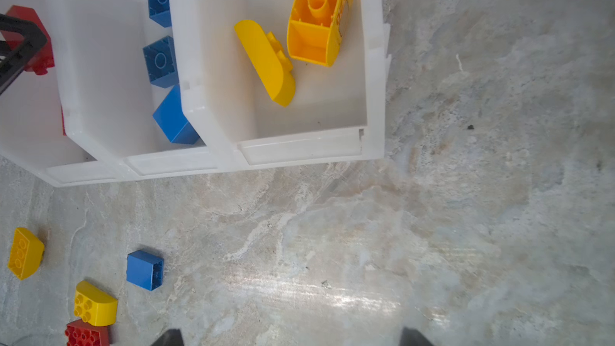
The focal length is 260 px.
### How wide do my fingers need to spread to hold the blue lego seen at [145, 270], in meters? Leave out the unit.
0.042

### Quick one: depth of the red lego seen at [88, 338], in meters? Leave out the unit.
0.334

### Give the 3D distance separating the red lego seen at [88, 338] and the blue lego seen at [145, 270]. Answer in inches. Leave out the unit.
5.5

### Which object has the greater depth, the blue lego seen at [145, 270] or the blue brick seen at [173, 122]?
blue lego

